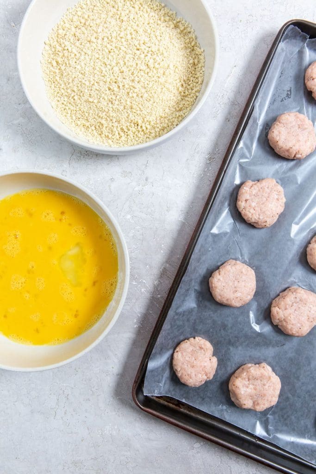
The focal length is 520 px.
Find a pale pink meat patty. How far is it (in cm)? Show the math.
Location: (254, 387)
Edge pixels: (228, 387), (280, 387)
Size in pixels = 280 - 228 = 52 px
Actual size ≈ 4.5 cm
Distance = focal length * actual size / size in pixels = 520 * 4.5 / 52 = 45.0 cm
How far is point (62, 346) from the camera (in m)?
0.460
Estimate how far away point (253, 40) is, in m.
0.490
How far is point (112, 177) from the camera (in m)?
0.488
